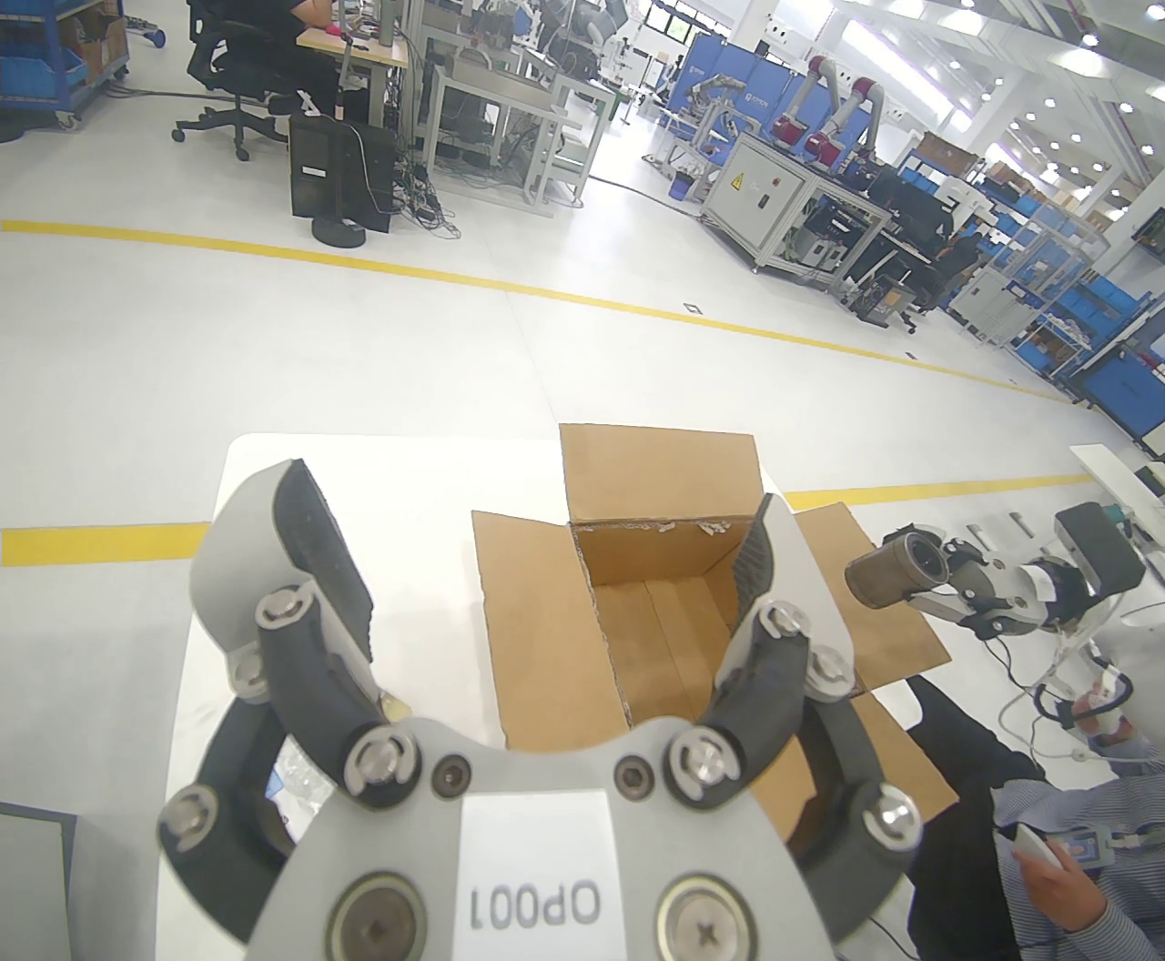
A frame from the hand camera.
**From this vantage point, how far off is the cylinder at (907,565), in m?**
The cylinder at (907,565) appears at a camera distance of 0.372m.

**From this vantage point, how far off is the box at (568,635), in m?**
The box at (568,635) appears at a camera distance of 0.379m.

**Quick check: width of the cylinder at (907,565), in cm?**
A grasp on the cylinder at (907,565) requires a jaw opening of about 5.0cm.

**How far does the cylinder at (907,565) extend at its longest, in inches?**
Along its longest axis, the cylinder at (907,565) measures 3.3in.

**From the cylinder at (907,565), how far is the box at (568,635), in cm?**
The distance separating the cylinder at (907,565) and the box at (568,635) is roughly 30.8cm.

